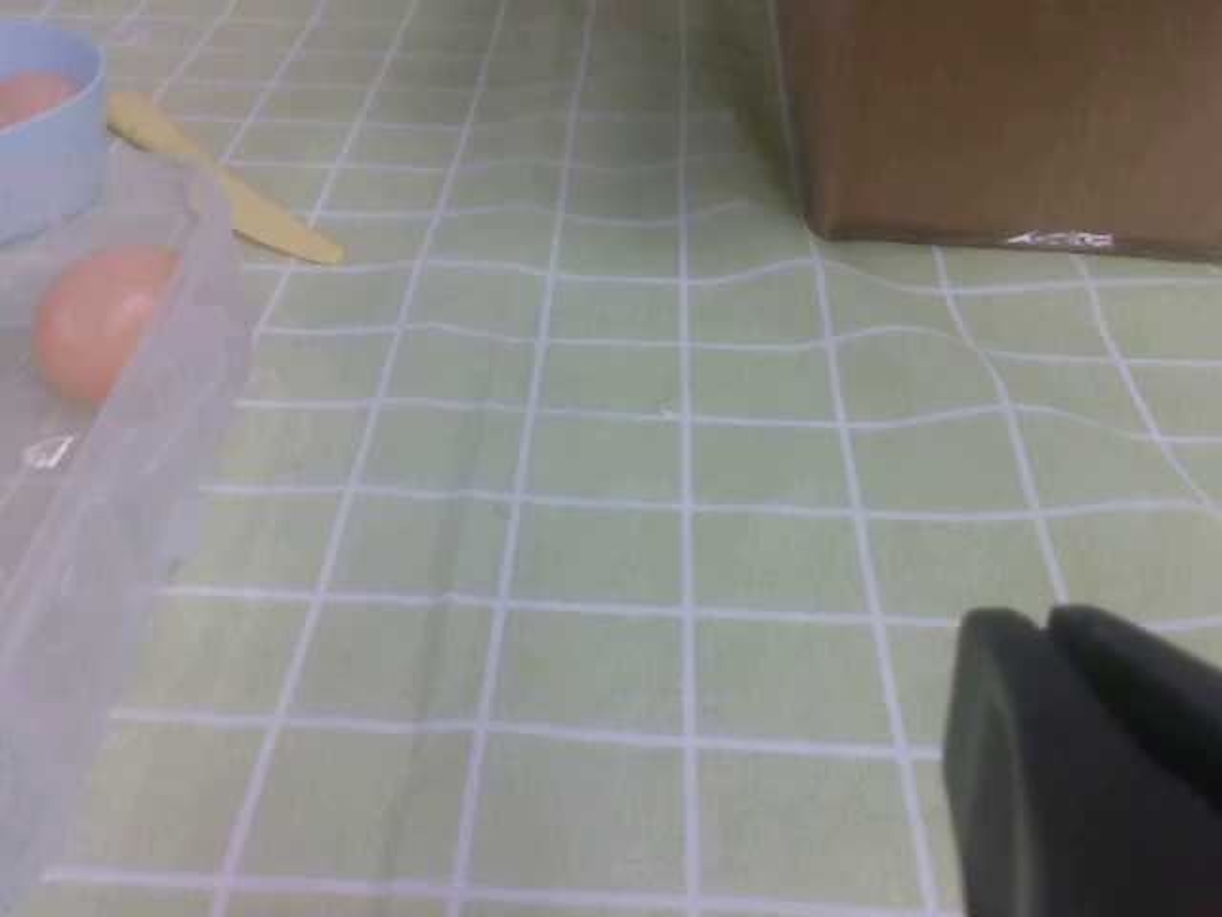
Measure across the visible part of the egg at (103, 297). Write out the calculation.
Real span ≈ 4.9 cm
Edges: (53, 386), (133, 245)
Apparent span = √((133 - 53)² + (386 - 245)²) = 162 px
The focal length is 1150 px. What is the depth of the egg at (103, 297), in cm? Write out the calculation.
Depth = focal length × real span / apparent span = 1150 × 4.9 / 162 = 34.8 cm
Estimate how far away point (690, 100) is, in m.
0.51
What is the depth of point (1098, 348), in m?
0.37
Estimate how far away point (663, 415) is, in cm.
34.8
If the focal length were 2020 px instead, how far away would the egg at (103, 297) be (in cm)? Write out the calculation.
Depth = focal length × real span / apparent span = 2020 × 4.9 / 162 = 61.1 cm
